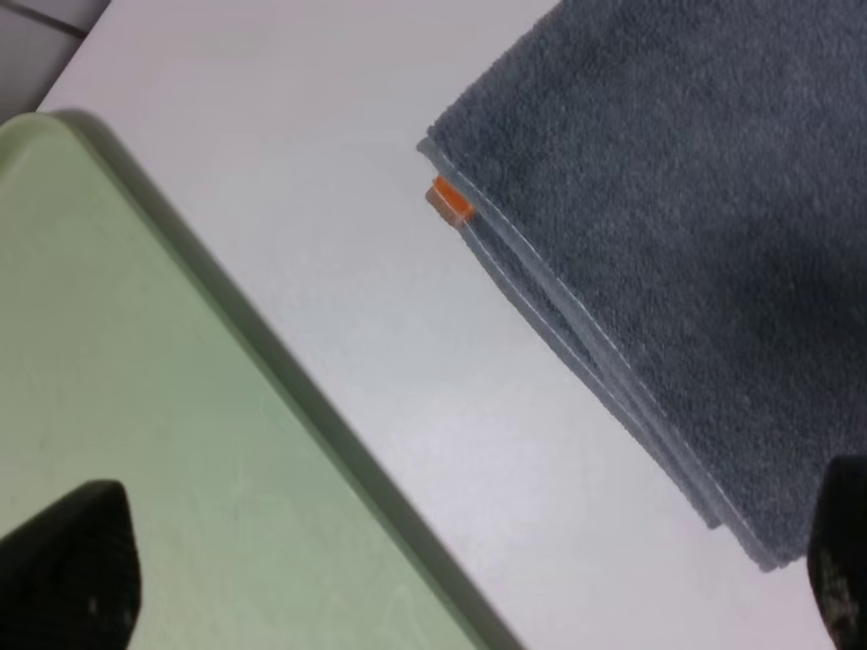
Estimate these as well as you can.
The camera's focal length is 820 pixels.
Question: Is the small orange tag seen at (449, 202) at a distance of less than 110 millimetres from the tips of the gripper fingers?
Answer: no

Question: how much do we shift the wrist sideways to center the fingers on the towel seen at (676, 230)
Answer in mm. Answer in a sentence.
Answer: The lateral shift required before the jaws line up with the towel seen at (676, 230) is 72 millimetres right.

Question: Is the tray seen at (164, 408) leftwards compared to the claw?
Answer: yes

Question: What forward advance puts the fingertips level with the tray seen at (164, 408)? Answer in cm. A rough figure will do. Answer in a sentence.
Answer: Ignoring sideways offset, the tray seen at (164, 408) is ahead of the fingertips along the gripper's axis by 20 centimetres.

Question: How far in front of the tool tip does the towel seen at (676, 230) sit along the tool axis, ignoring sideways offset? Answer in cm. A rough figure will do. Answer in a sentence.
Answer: The remaining forward travel before the fingers are even with the towel seen at (676, 230) is 15 centimetres.

